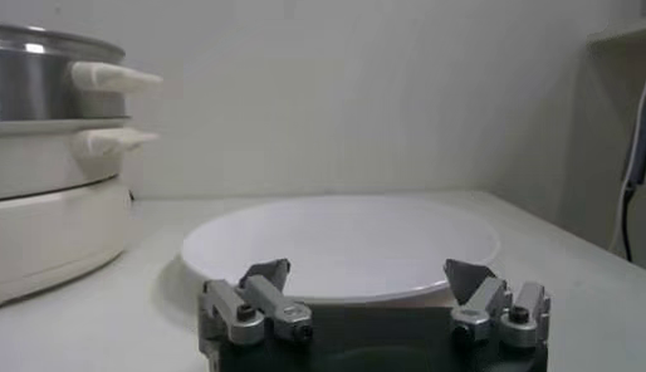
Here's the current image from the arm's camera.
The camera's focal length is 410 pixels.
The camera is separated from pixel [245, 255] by 44 cm.
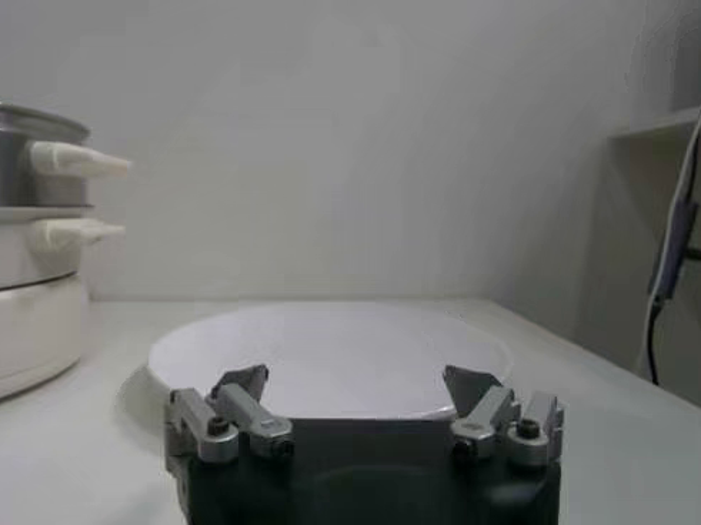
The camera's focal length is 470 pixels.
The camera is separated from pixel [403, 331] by 56 cm.
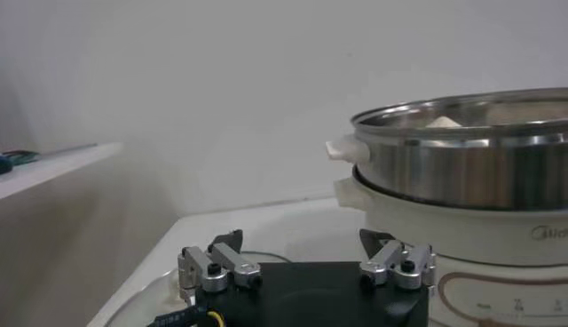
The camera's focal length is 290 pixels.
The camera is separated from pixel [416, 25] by 62 cm.
